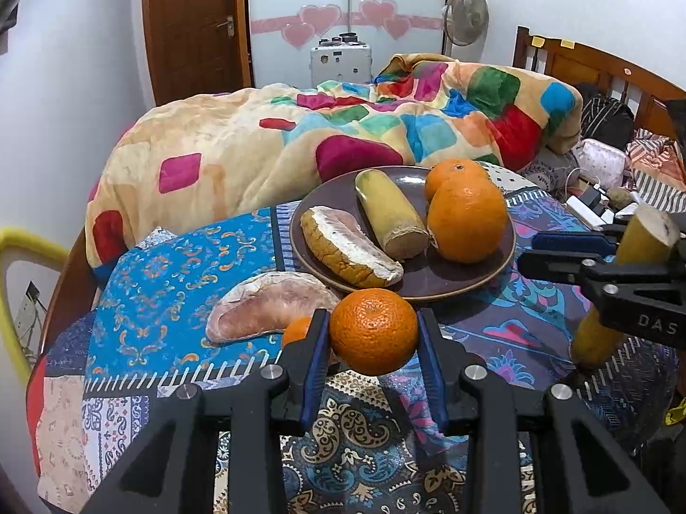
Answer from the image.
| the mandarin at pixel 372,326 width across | 3.3 cm |
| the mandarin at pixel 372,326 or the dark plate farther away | the dark plate |
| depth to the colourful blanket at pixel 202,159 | 44.7 cm |
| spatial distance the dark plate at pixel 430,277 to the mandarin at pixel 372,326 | 11.6 cm |
